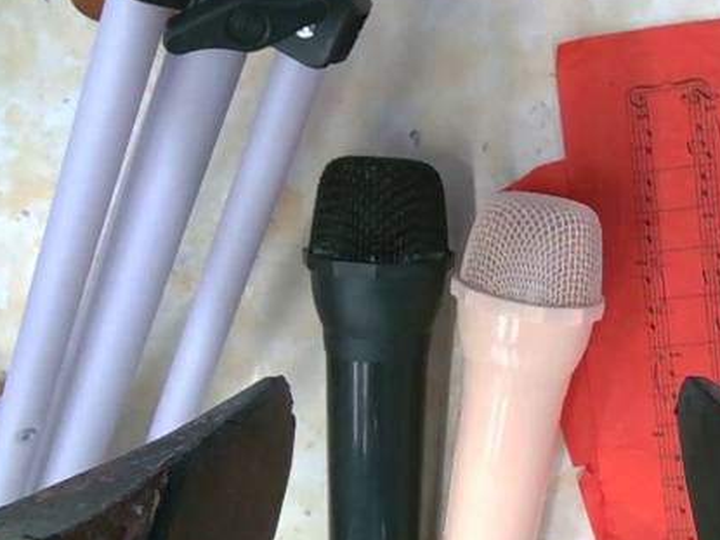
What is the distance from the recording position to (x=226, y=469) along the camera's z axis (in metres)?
0.114

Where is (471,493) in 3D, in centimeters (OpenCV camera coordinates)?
(3.7, 7.4, 24.4)

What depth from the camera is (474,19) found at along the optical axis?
0.261 m

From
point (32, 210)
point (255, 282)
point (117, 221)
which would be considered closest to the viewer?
point (117, 221)

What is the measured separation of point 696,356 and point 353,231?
0.412 ft

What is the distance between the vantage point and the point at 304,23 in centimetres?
18.8

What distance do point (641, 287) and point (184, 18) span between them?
0.541ft

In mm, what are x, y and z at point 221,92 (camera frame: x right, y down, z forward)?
(-35, -46, 209)

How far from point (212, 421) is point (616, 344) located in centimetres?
17.5

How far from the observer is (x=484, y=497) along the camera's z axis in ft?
0.795

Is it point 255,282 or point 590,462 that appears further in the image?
point 255,282

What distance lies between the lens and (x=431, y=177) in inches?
9.48

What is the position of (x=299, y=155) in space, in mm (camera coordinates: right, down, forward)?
(-21, -42, 289)

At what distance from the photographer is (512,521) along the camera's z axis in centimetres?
24.4

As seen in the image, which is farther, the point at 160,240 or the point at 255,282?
the point at 255,282

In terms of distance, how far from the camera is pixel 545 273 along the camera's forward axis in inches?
8.62

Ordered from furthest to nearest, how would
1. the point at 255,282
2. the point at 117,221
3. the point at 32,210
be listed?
the point at 32,210 → the point at 255,282 → the point at 117,221

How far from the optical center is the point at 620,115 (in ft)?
0.803

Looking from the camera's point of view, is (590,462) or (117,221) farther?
(590,462)

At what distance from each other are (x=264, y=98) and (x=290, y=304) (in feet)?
0.360

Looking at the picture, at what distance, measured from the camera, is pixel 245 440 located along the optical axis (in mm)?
122

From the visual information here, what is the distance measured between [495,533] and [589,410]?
0.181ft
